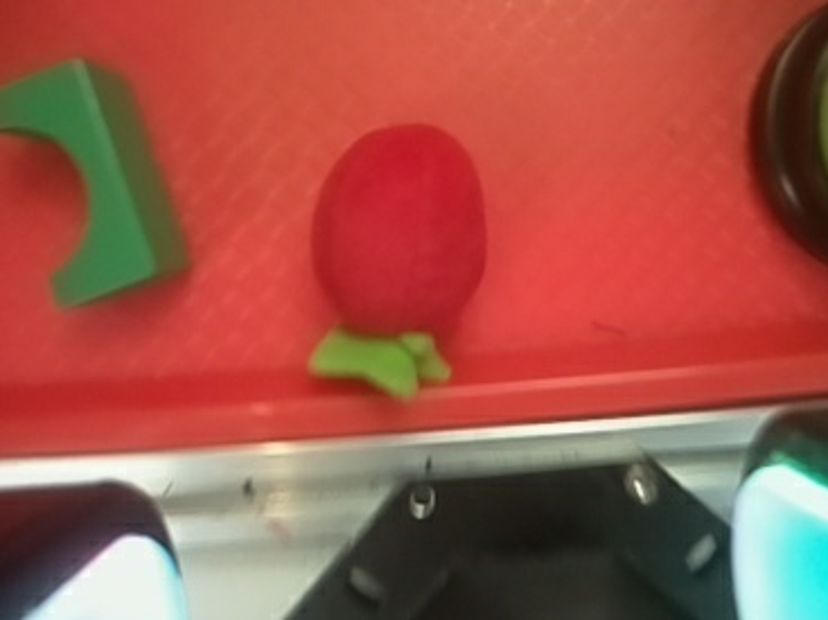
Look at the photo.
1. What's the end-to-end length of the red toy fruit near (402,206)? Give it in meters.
Approximately 0.066 m.
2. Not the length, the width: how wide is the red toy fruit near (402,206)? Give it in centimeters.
Approximately 4.2 cm.
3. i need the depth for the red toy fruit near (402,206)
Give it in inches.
Approximately 7.0 in.
